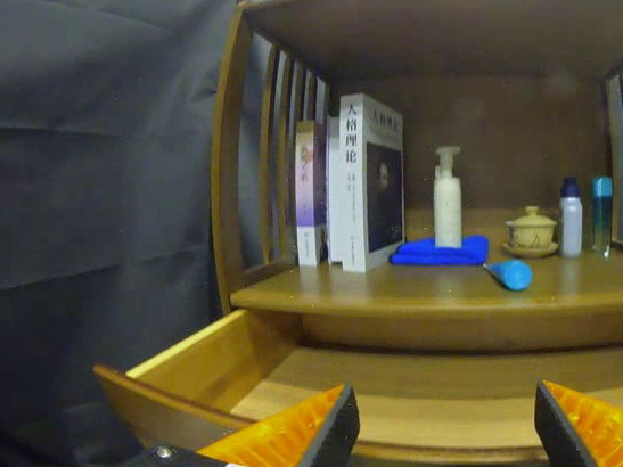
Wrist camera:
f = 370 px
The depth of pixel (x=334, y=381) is 394 millimetres.
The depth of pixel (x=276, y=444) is 105 millimetres.
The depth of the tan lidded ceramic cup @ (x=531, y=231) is 464 millimetres.
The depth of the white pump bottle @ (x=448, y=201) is 532 millimetres.
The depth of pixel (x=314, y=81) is 608 millimetres.
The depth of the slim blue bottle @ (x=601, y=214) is 445 millimetres.
